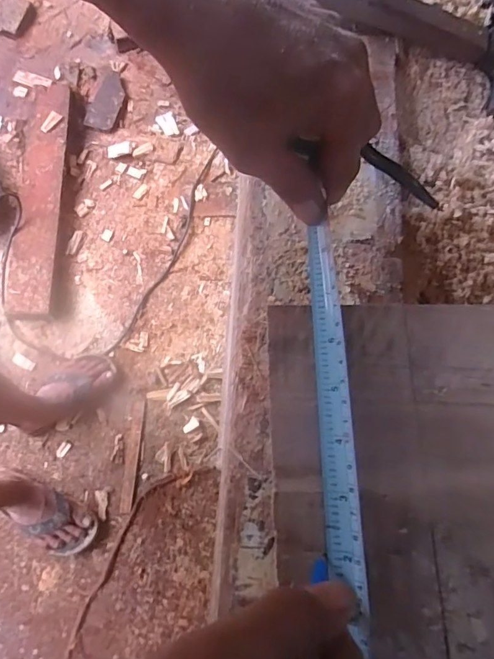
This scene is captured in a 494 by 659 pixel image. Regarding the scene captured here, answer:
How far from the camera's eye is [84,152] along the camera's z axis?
1.257m

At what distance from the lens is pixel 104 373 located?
107.8cm

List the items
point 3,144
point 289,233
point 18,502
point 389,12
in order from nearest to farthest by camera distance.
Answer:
point 289,233
point 389,12
point 18,502
point 3,144

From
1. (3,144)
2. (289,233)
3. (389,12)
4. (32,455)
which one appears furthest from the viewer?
(3,144)

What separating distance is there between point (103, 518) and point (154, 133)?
1.008 meters

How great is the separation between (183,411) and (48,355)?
367 mm

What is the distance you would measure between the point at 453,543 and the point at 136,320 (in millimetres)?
1002

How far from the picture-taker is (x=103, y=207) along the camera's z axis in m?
1.221

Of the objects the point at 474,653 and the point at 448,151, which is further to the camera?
the point at 448,151

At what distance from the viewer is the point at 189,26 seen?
183 mm

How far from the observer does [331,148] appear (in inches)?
8.72

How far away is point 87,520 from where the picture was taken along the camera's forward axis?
3.379ft

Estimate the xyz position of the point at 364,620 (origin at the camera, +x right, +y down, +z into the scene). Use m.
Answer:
(0.049, 0.124, 0.219)

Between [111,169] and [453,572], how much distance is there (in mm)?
1258

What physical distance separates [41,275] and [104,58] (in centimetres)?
75.2

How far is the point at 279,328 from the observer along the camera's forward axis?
254mm

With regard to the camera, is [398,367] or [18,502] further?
[18,502]

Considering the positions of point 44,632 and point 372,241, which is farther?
point 44,632

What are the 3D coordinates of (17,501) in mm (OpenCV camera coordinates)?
(-470, 345, 945)

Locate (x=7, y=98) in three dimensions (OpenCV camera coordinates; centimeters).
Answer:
(-74.1, -71.5, 130.5)

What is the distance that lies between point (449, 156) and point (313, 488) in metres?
0.312

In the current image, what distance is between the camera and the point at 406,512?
237 millimetres

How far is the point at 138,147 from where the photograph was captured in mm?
1251
